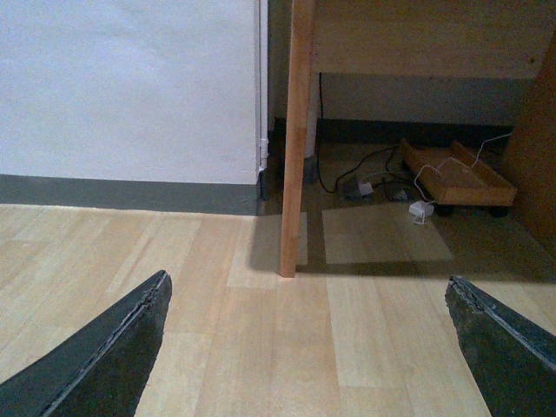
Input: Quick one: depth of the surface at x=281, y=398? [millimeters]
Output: 602
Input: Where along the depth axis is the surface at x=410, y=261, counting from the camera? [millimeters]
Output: 928
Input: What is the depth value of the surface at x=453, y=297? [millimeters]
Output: 95
